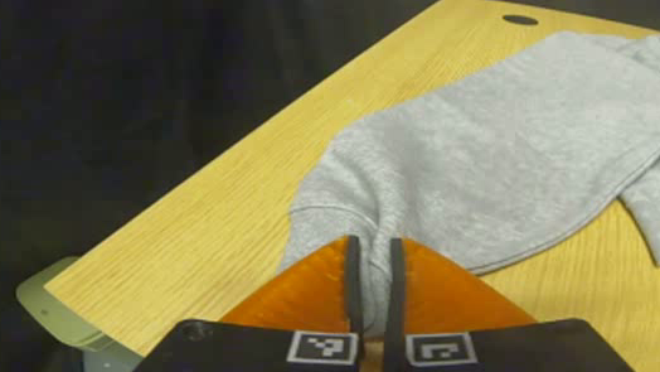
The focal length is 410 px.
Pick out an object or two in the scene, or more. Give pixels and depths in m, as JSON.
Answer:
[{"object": "sweatshirt", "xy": [573, 146], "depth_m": 0.236}]

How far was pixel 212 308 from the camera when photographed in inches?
6.68

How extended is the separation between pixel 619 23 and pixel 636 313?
719 millimetres

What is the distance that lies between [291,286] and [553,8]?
769 mm

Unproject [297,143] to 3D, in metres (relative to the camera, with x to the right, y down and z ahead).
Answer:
(-0.023, -0.033, 0.280)

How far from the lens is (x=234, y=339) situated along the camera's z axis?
78 mm

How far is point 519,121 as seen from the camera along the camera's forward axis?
26.0 cm

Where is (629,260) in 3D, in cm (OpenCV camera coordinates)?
(15.3, 5.5, 16.8)

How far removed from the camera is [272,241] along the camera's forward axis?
20.5 centimetres

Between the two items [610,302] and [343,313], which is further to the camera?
[610,302]

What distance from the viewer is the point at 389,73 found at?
0.367 m

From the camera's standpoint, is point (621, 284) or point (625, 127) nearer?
point (621, 284)

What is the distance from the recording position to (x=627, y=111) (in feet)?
0.828

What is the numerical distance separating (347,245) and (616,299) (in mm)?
135

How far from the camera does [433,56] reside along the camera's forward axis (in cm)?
40.3

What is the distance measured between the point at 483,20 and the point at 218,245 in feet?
1.743

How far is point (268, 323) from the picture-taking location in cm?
9.3

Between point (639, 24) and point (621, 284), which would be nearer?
point (621, 284)
